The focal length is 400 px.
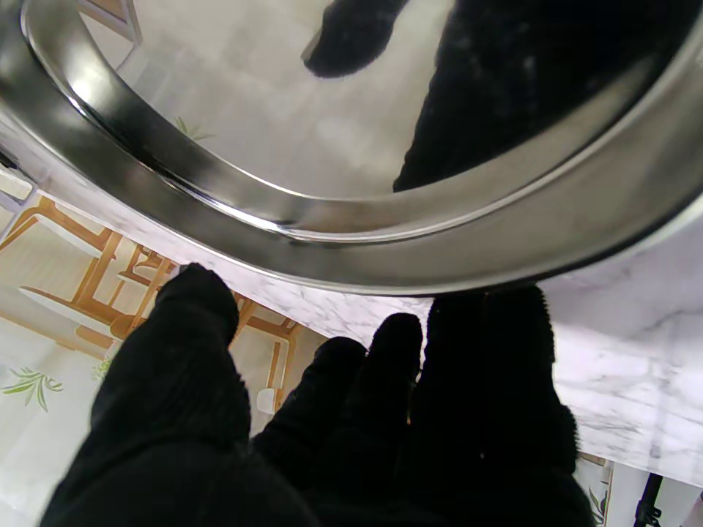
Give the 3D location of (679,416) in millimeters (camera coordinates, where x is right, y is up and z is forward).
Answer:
(146, -68, 181)

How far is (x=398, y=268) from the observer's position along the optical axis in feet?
0.392

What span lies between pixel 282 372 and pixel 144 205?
0.681m

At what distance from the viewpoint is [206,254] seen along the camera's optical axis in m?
0.315

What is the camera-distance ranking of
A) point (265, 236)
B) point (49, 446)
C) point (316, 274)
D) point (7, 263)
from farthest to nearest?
point (7, 263)
point (49, 446)
point (265, 236)
point (316, 274)

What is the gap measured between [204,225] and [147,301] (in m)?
0.650

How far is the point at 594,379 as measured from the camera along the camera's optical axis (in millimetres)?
183

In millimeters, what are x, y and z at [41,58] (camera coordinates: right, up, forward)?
(-94, 62, 117)

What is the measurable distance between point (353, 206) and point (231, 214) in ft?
0.225

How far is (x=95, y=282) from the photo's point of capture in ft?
2.307

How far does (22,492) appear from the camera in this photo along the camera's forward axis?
0.533m

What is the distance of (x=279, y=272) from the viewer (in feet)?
0.533

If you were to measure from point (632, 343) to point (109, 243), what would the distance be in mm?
796

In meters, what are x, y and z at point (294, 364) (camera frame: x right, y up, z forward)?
(-0.118, -0.207, 0.811)

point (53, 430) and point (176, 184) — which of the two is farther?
point (53, 430)

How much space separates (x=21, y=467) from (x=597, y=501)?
1036mm

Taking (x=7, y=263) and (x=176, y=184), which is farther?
(x=7, y=263)

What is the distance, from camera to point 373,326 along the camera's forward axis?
285mm

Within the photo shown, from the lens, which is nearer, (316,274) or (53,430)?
(316,274)

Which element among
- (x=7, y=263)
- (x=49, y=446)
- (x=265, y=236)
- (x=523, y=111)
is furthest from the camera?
(x=7, y=263)

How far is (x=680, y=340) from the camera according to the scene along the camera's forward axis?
11.9 cm

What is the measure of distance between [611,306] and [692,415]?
0.335ft

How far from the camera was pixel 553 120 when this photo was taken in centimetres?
7.0
